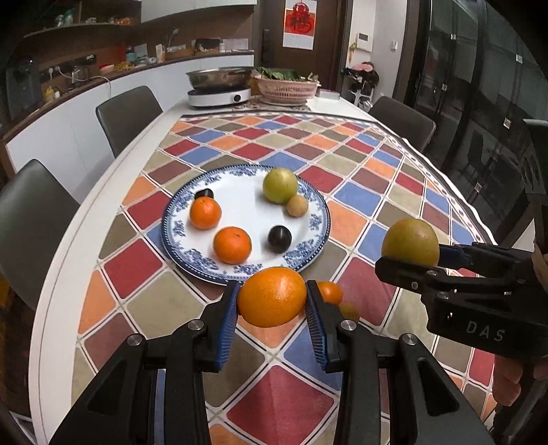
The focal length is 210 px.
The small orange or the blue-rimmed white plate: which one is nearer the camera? The small orange
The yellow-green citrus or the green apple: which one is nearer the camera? The yellow-green citrus
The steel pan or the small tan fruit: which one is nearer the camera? The small tan fruit
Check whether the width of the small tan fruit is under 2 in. Yep
